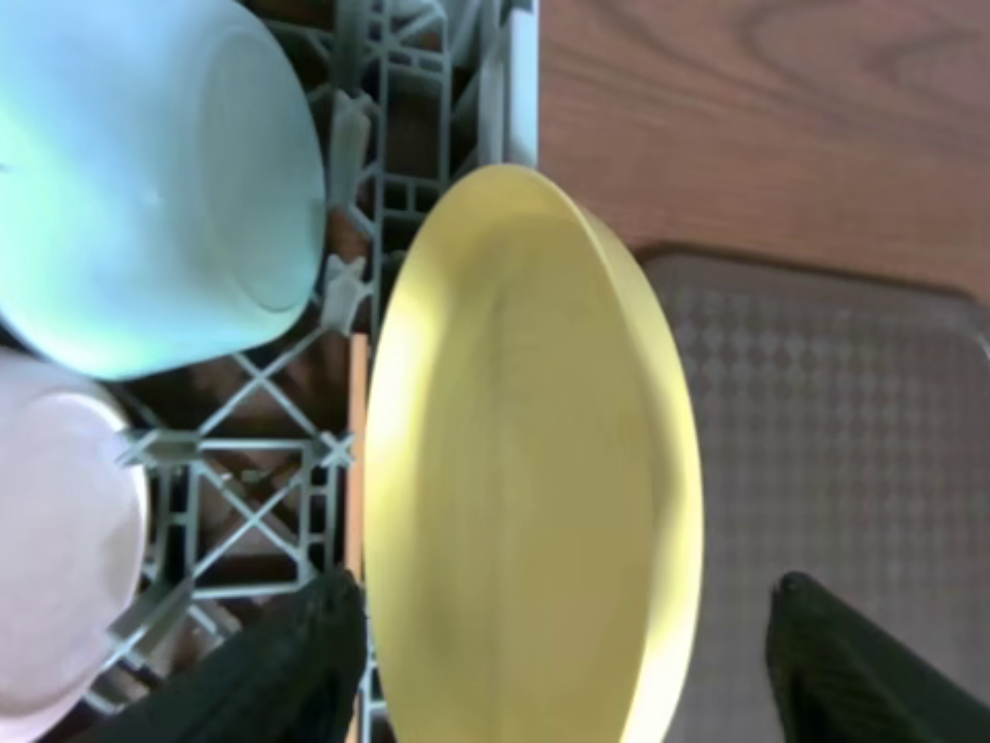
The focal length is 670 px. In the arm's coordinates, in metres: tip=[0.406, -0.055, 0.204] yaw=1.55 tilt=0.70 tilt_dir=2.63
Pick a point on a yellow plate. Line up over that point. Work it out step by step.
Yellow plate: at (537, 529)
Spot straight below the gripper: (389, 526)
Gap right in the image ≈ 0.032 m
Gap up in the image ≈ 0.003 m
Image right, in the arm's axes = (cos(yaw), sin(yaw)) = (cos(1.55), sin(1.55)) = (0.021, 1.000)
Image up, in the arm's axes = (-sin(yaw), cos(yaw)) = (-1.000, 0.021)
Move = gap right · image right + gap up · image up = 0.032 · (0.021, 1.000) + 0.003 · (-1.000, 0.021) = (-0.002, 0.032) m
Goal = tip + move = (0.406, -0.055) + (-0.002, 0.032) = (0.404, -0.023) m
Length of the move = √((-0.002)² + 0.032²) = 0.032 m
Lined up before moving (within 0.02 m)? 0.032 ≥ 0.02, so no
